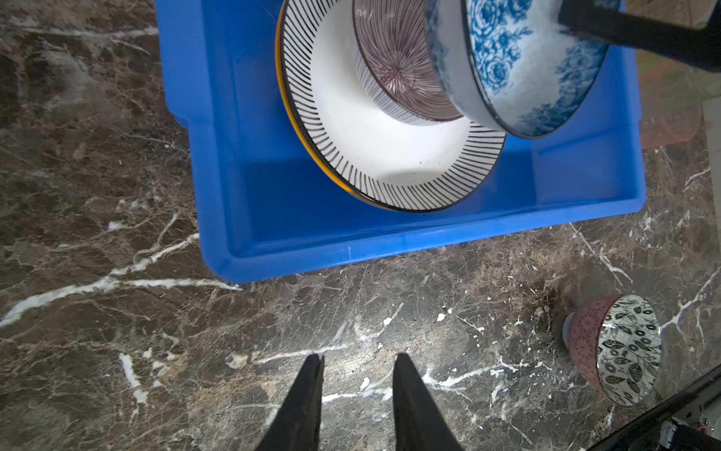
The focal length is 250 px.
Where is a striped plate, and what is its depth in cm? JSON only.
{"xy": [406, 168], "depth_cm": 22.8}
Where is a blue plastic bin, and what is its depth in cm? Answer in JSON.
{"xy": [281, 223], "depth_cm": 22.1}
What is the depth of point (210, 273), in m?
0.208
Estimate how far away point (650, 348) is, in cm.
30.8
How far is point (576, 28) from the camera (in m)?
0.143
